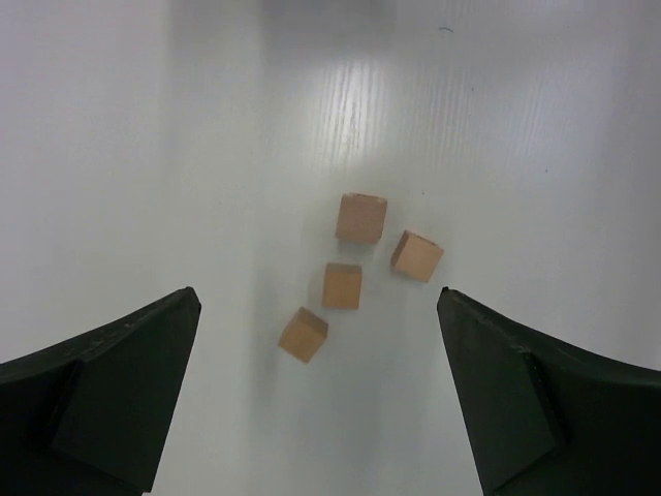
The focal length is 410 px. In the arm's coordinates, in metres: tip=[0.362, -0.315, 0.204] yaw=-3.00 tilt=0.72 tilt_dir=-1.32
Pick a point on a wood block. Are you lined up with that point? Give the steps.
Wood block: pixel (416, 257)
Spot straight below the gripper: (344, 240)
Gap right in the image ≈ 0.056 m
Gap up in the image ≈ -0.014 m
Image right, in the arm's axes = (cos(yaw), sin(yaw)) = (cos(-3.00), sin(-3.00)) = (-0.990, -0.141)
Image up, in the arm's axes = (-sin(yaw), cos(yaw)) = (0.141, -0.990)
Move = gap right · image right + gap up · image up = 0.056 · (-0.990, -0.141) + (-0.014) · (0.141, -0.990) = (-0.057, 0.006) m
Goal = tip + move = (0.362, -0.315) + (-0.057, 0.006) = (0.305, -0.309) m
Length of the move = √((-0.057)² + 0.006²) = 0.057 m
Lined up (within 0.02 m)? 0.057 ≥ 0.02, so no
